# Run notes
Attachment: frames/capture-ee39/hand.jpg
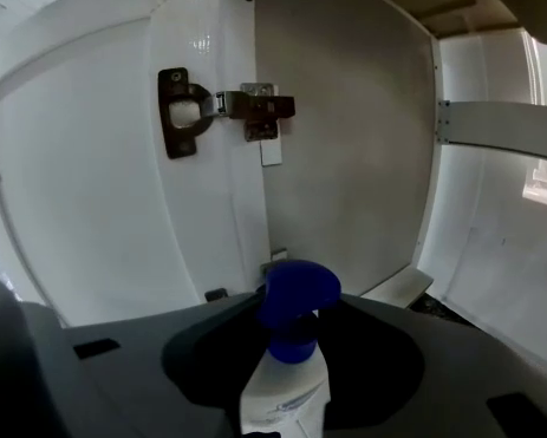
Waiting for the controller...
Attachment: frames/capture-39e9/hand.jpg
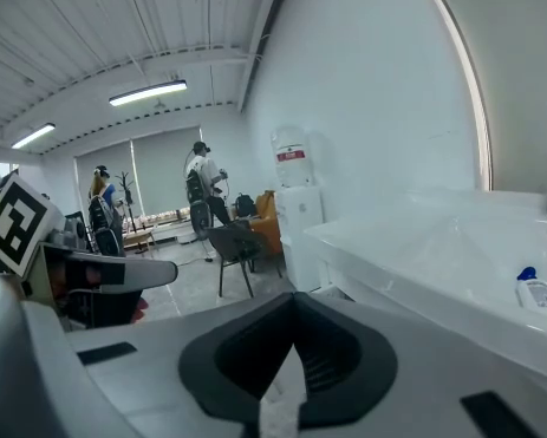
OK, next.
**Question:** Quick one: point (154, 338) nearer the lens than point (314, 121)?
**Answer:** yes

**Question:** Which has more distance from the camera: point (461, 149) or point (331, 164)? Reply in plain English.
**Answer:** Point (331, 164) sits farther back.

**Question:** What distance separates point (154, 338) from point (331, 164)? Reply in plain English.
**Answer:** It comes to 120.9 centimeters.

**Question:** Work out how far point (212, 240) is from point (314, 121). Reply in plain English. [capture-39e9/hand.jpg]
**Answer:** Around 120.3 centimeters.

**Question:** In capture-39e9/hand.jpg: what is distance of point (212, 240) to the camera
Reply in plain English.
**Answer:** The depth is 141.7 centimeters.

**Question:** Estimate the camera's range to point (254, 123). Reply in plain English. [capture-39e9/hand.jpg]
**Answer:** Somewhere near 282.6 centimeters.

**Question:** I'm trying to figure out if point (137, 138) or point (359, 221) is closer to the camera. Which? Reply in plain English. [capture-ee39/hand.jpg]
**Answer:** Looks like point (137, 138).

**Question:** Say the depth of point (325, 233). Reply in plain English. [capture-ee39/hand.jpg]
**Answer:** Its depth is about 22.0 centimeters.

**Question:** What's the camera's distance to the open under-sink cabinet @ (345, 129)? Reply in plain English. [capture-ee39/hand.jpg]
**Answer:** Roughly 17.9 centimeters from the viewpoint.

